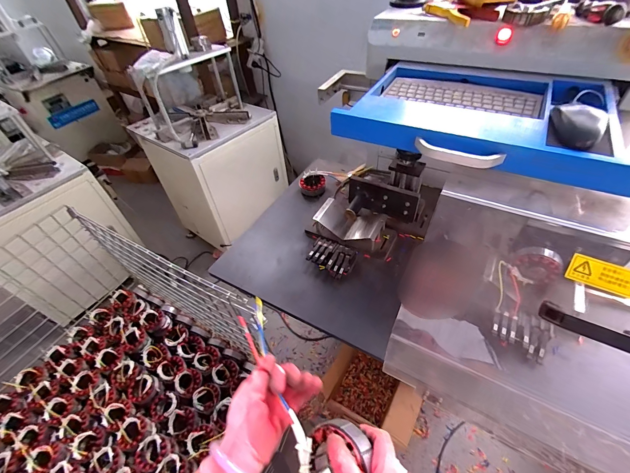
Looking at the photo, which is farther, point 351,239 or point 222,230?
point 222,230

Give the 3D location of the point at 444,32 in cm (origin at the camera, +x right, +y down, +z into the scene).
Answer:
(28.2, -44.5, 65.3)

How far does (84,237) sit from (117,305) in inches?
12.02

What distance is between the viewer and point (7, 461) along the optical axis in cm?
86.7

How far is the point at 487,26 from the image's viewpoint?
0.621 metres

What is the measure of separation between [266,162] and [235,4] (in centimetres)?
90.0

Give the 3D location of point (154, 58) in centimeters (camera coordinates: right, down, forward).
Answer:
(-66.9, -74.1, 125.3)

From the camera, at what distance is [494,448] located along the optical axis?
108.0 cm

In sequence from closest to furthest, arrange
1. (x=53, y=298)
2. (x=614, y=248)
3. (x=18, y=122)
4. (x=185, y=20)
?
(x=614, y=248)
(x=53, y=298)
(x=18, y=122)
(x=185, y=20)

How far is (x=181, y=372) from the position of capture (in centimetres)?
102.4

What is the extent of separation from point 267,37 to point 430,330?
1780 millimetres

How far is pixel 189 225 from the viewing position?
175.9cm

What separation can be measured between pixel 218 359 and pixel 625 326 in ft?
3.581

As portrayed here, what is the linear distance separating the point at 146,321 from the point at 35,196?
724 mm

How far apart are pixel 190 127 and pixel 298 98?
0.744m

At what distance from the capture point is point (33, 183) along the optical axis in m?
1.289

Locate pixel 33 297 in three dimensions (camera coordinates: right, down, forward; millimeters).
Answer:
(-949, 205, 1013)

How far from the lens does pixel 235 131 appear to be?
145.2 centimetres

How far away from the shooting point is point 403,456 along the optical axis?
3.467ft

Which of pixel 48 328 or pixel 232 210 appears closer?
pixel 48 328

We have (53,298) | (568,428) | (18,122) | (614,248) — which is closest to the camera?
(614,248)

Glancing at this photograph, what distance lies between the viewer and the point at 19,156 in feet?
4.522

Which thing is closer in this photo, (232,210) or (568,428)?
(568,428)
